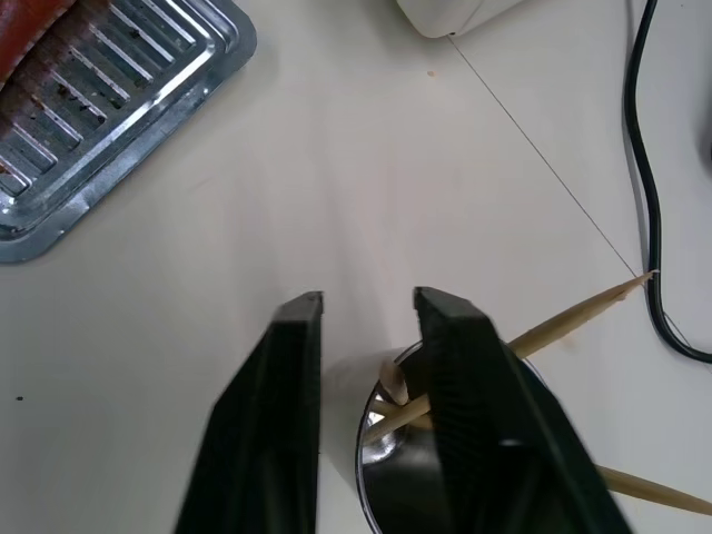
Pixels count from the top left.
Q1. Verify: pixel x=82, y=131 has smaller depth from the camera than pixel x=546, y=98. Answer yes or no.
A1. Yes.

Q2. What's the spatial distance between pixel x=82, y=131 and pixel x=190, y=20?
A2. 72 mm.

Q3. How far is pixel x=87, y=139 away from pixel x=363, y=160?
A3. 125 mm.

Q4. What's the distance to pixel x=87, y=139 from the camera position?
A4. 181 mm.

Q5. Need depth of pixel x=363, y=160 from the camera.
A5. 225 mm.

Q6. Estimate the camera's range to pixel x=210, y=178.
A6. 201 mm.

